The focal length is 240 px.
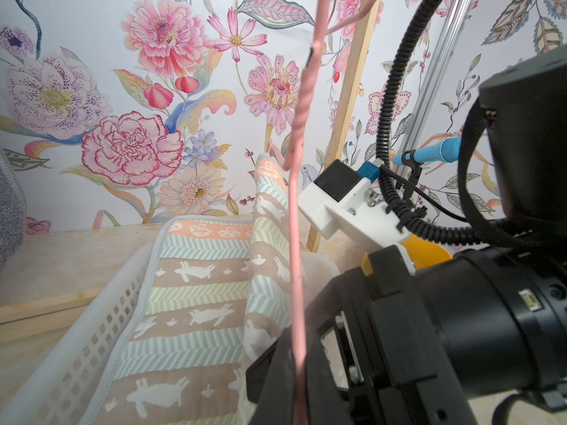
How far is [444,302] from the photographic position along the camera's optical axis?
97mm

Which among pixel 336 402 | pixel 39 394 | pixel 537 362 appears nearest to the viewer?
pixel 336 402

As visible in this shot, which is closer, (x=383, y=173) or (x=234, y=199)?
(x=383, y=173)

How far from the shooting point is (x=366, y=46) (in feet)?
1.03

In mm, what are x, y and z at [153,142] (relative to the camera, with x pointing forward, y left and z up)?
(468, 244, 124)

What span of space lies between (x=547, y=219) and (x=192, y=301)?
0.29 meters

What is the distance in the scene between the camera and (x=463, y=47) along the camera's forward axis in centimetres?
61.3

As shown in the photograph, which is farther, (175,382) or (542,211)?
(175,382)

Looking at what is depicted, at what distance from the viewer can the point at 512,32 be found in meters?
0.52

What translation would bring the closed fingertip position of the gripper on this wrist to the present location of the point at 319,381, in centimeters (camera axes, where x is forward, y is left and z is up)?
(-2.8, -0.3, 0.3)

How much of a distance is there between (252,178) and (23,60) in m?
0.39

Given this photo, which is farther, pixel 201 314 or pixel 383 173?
pixel 201 314

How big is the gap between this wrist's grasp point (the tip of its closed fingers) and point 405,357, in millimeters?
38

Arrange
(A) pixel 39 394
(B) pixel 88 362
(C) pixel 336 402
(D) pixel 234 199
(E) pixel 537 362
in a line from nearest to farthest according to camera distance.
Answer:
1. (C) pixel 336 402
2. (E) pixel 537 362
3. (A) pixel 39 394
4. (B) pixel 88 362
5. (D) pixel 234 199

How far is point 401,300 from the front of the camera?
0.09 metres

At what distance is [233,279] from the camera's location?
0.979 feet

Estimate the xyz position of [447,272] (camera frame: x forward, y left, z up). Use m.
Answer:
(0.108, -0.078, -0.027)

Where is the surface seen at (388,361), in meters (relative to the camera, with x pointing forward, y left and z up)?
(0.083, -0.038, -0.049)

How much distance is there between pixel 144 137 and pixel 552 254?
53.8 cm

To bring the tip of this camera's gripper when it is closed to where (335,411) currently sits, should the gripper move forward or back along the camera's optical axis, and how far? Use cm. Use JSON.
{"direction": "back", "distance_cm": 3.7}

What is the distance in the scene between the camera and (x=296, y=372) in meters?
0.07

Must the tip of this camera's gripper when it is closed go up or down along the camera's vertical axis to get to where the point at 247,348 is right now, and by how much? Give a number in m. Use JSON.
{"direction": "down", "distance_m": 0.033}

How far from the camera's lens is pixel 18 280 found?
0.38 metres

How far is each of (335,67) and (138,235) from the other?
1.816 feet

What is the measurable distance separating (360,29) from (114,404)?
17.83 inches

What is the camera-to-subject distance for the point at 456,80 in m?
0.64

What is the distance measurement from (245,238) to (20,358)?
0.28 meters
